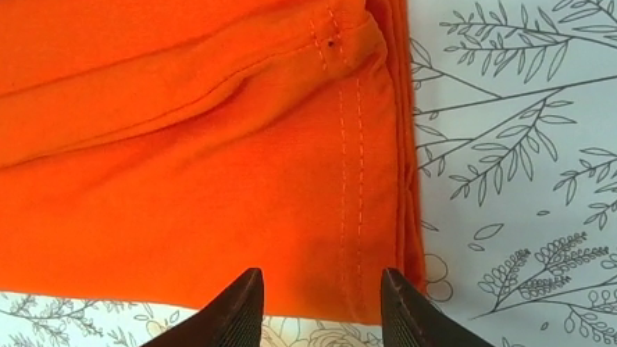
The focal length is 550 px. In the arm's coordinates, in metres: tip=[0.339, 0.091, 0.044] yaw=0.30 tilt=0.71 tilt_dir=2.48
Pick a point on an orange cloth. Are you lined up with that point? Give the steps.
Orange cloth: pixel (113, 124)
Going straight down, the gripper lands at: (353, 252)
Offset right in the image ≈ -0.090 m
Offset up in the image ≈ 0.034 m
Image right, in the arm's axes = (cos(yaw), sin(yaw)) = (cos(0.30), sin(0.30)) = (0.955, 0.296)
Image up, in the arm's axes = (-sin(yaw), cos(yaw)) = (-0.296, 0.955)
Move = offset right × image right + offset up × image up = -0.090 × (0.955, 0.296) + 0.034 × (-0.296, 0.955) = (-0.096, 0.006) m
Goal = tip + move = (0.339, 0.091) + (-0.096, 0.006) = (0.243, 0.097) m
Length of the move = √((-0.096)² + 0.006²) = 0.096 m
Lined up (within 0.02 m)? 0.096 ≥ 0.02, so no
